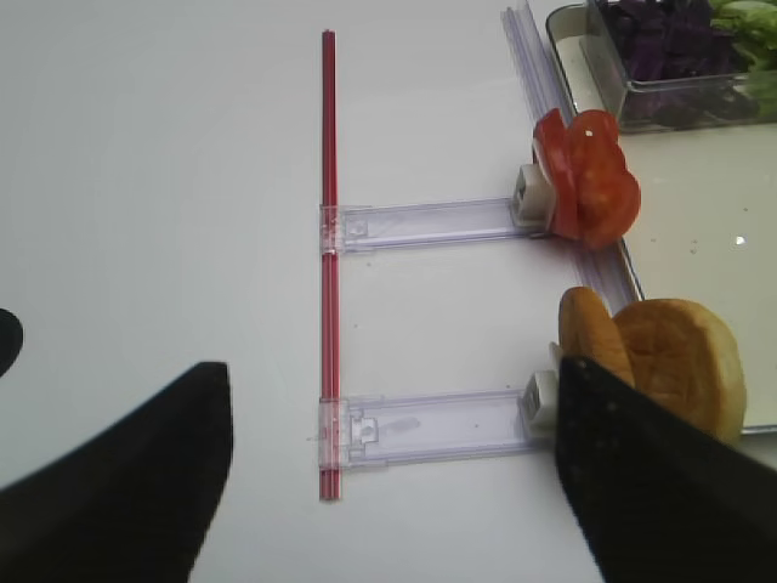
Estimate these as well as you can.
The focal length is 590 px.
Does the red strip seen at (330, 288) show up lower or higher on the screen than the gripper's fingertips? higher
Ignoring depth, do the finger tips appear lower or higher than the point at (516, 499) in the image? higher
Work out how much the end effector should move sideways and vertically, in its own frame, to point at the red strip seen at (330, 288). left by 3.7 centimetres / down by 8.6 centimetres
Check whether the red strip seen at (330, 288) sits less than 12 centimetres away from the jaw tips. no
